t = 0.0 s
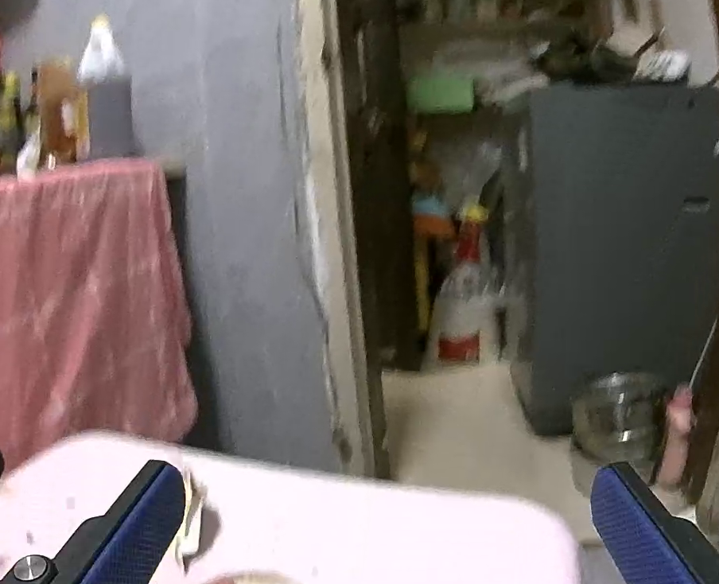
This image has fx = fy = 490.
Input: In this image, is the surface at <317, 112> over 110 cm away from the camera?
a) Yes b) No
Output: b
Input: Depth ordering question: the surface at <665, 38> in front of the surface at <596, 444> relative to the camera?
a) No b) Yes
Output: a
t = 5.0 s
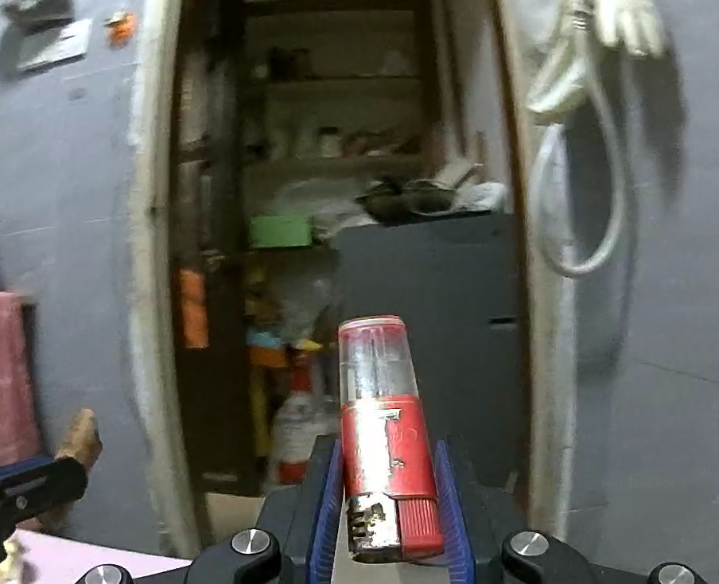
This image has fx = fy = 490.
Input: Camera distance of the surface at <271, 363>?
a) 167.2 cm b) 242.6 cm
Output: a
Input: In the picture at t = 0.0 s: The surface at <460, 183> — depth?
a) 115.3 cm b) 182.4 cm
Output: b
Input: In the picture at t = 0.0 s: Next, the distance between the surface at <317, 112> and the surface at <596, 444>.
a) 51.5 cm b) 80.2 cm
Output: b
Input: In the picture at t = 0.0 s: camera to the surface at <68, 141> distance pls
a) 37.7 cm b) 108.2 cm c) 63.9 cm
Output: c
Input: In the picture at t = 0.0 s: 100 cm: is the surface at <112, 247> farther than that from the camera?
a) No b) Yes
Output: a
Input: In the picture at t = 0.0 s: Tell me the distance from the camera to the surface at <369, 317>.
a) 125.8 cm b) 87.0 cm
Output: b
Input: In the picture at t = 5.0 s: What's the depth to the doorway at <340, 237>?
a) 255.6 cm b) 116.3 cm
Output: b
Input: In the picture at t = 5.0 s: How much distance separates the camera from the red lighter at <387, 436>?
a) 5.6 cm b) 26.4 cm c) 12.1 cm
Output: c
